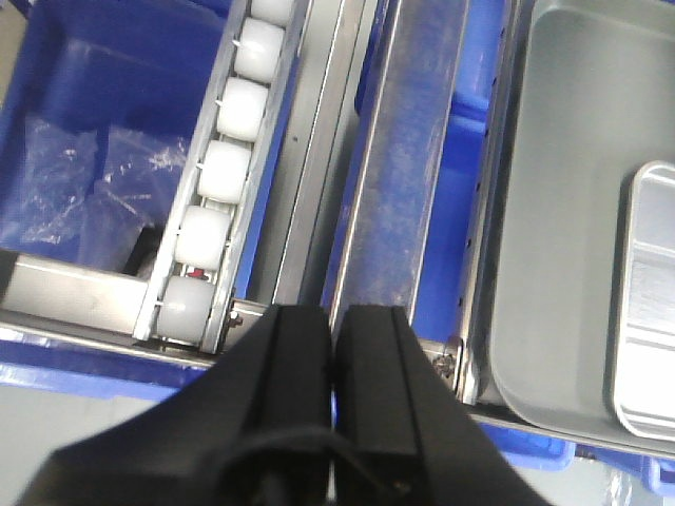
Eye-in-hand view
<question>From the camera's viewpoint, is the spot at (574, 436) closer in than the spot at (289, 446)?</question>
<answer>No.</answer>
<question>Which sits closer to the camera, the spot at (398, 383) or the spot at (44, 168), in this frame?</question>
<answer>The spot at (398, 383).</answer>
<question>How far is the steel side beam near (406, 179) located from the spot at (422, 73)? (Unit: cm)</question>
<answer>About 6.5 cm.</answer>
